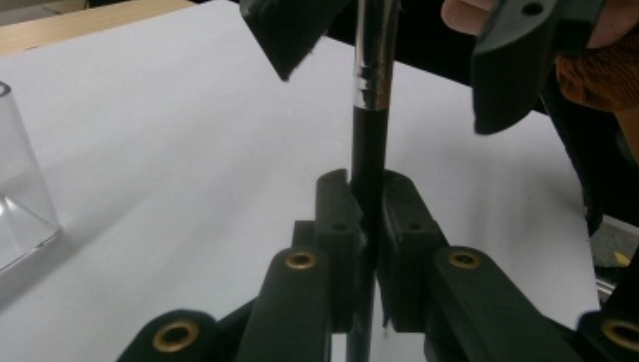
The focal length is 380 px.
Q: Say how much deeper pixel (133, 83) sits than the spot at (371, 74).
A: 25.9 cm
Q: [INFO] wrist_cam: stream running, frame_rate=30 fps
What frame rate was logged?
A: The logged frame rate is 30 fps.
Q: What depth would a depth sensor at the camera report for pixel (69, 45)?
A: 35.5 cm
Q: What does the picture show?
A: A dark gripper closes on a thin black and silver rod above a white surface, with a second set of dark jaws and part of a hand near the top and a clear plastic container at the left.
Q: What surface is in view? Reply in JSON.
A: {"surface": "flat white tabletop or sheet"}
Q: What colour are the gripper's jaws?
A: Black or dark grey
